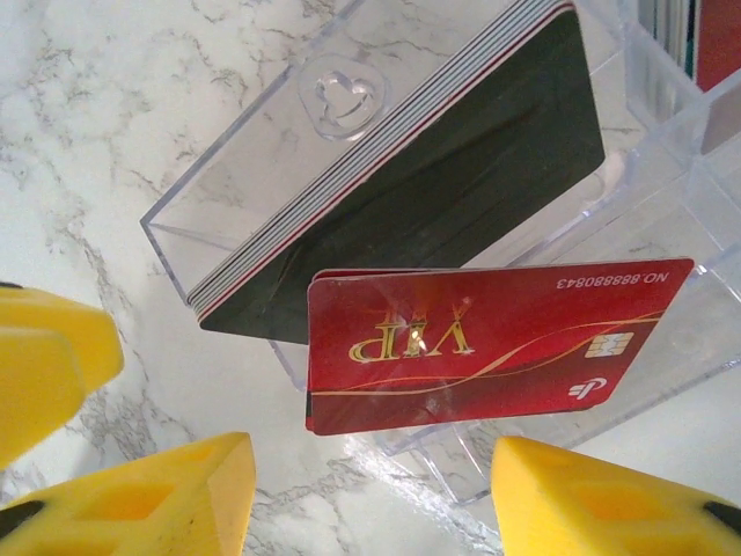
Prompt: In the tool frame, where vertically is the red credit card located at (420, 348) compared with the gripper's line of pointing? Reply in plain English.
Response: 1.5 centimeters up in the wrist view.

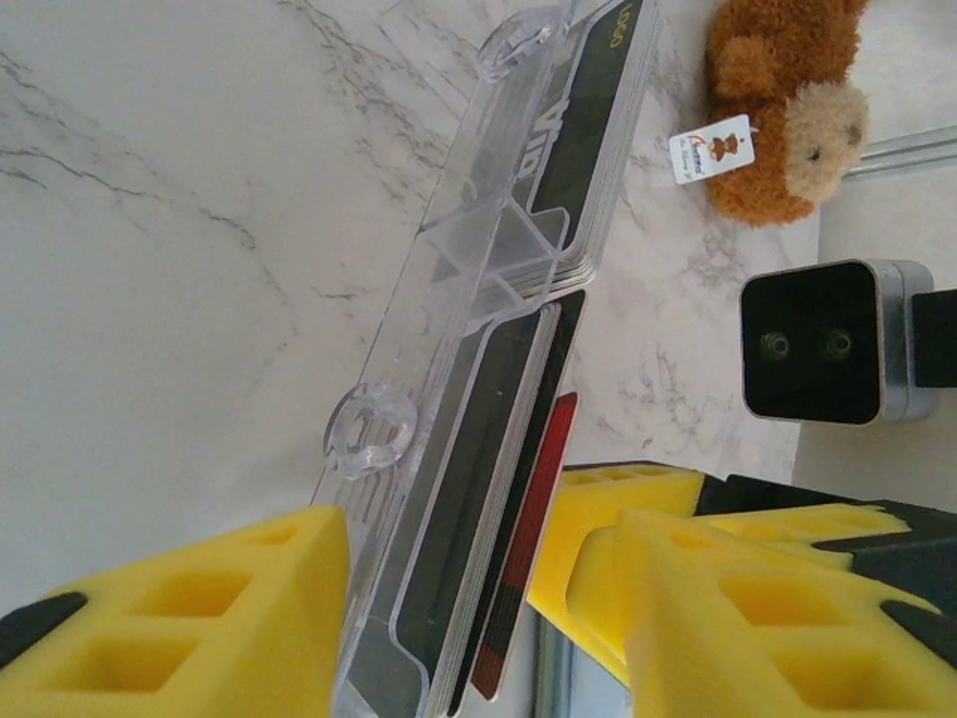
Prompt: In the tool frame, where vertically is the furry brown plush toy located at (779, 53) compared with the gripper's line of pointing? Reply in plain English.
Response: 5.8 centimeters up in the wrist view.

